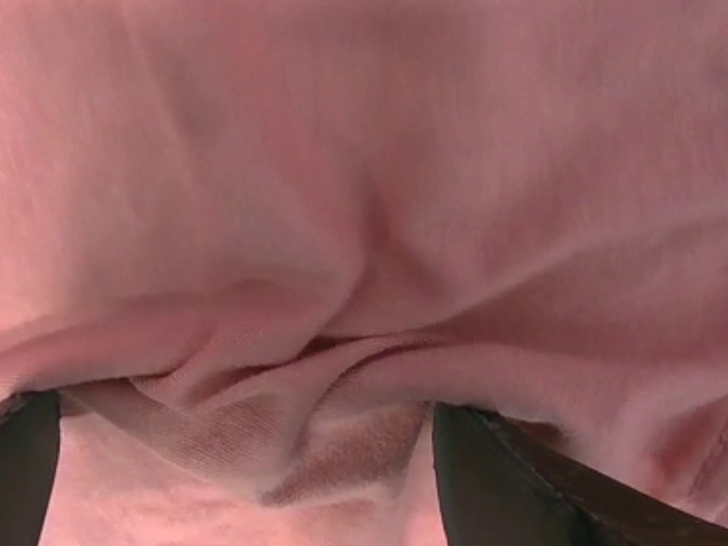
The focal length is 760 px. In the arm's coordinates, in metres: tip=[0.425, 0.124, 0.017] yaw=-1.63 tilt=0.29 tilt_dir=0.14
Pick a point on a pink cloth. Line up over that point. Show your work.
Pink cloth: pixel (268, 150)
Going straight down, the gripper lands at: (242, 404)
Offset right in the picture ≈ 0.005 m
Offset up in the picture ≈ 0.053 m
Picture right, in the arm's axes = (cos(yaw), sin(yaw)) = (cos(-1.63), sin(-1.63)) = (-0.059, -0.998)
Picture up, in the arm's axes = (-sin(yaw), cos(yaw)) = (0.998, -0.059)
Move = offset right × picture right + offset up × picture up = 0.005 × (-0.059, -0.998) + 0.053 × (0.998, -0.059) = (0.053, -0.008) m
Goal = tip + move = (0.425, 0.124) + (0.053, -0.008) = (0.478, 0.116) m
Length of the move = √(0.053² + (-0.008)²) = 0.054 m
Already lined up (within 0.02 m)? 0.054 ≥ 0.02, so no
